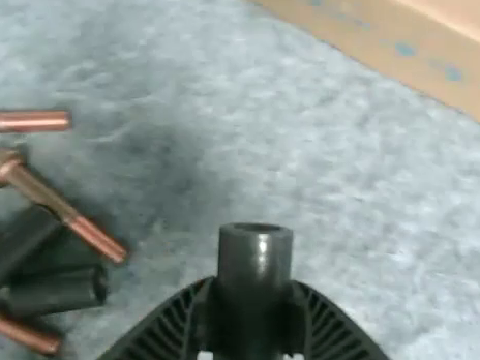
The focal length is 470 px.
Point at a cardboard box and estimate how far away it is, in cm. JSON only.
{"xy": [422, 19], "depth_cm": 17.6}
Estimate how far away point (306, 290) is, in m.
0.121
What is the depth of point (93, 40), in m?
0.225
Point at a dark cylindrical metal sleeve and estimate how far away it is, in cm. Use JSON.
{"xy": [252, 282], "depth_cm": 11.1}
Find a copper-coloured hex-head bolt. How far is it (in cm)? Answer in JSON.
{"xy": [6, 169], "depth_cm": 20.0}
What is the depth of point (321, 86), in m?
0.219
